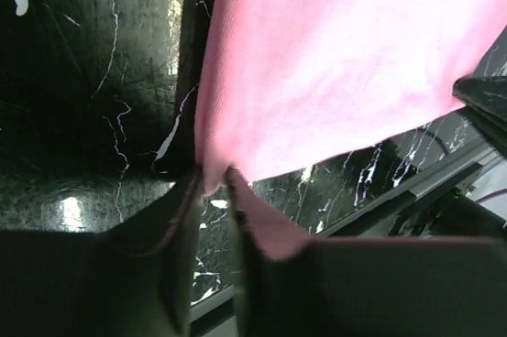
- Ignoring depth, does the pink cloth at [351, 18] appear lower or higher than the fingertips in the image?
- In the image, the pink cloth at [351, 18] appears higher than the fingertips.
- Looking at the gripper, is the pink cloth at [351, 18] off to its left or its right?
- In the photo, the pink cloth at [351, 18] is found to the right of the gripper.
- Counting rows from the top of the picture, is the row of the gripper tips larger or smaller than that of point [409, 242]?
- The row number is smaller for the gripper tips.
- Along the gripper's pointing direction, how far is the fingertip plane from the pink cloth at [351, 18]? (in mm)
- Counting only the direction the gripper points, the pink cloth at [351, 18] is ahead of the jaw tips by 41 millimeters.
